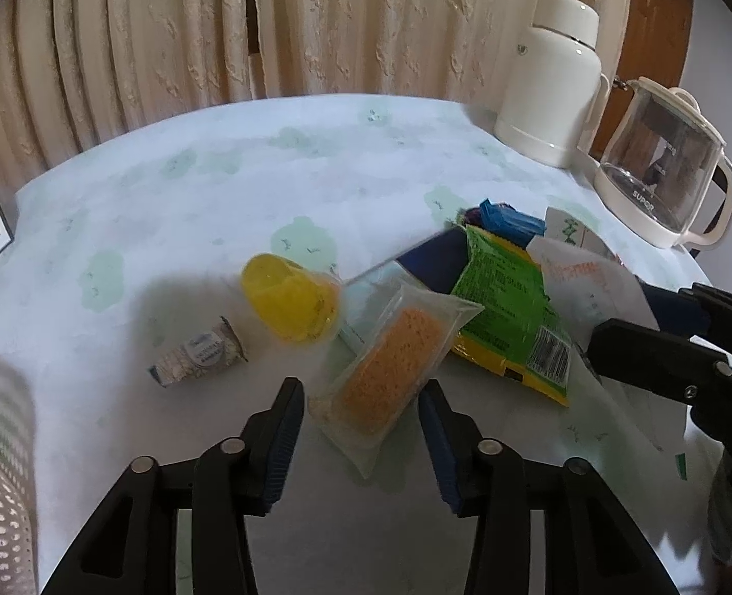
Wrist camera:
the cream thermos at (552,70) depth value = 25.2 cm
farther one between the orange cracker at (389,367) and the point at (539,69) = the point at (539,69)
depth at the blurred yellow cup at (292,298) = 13.3 cm
distance from camera to the foil sweet at (200,355) = 12.8 cm
the point at (288,348) camera depth = 15.2 cm
proximity winner the point at (500,277) vs the point at (388,542) = the point at (388,542)
the point at (569,76) z-depth = 24.7 cm
